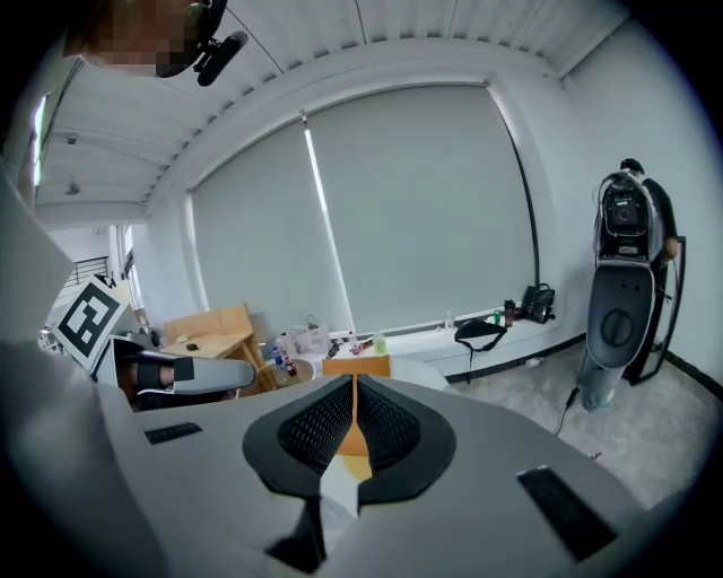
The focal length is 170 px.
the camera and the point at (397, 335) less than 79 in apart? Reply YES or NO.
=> YES
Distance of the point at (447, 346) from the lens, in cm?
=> 115.8 cm, roughly.
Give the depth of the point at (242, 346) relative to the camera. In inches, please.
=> Around 51.0 in.
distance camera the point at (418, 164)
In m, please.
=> 1.092 m or so.
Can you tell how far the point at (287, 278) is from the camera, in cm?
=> 144.0 cm.
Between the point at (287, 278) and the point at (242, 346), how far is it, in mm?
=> I'd say 731 mm.
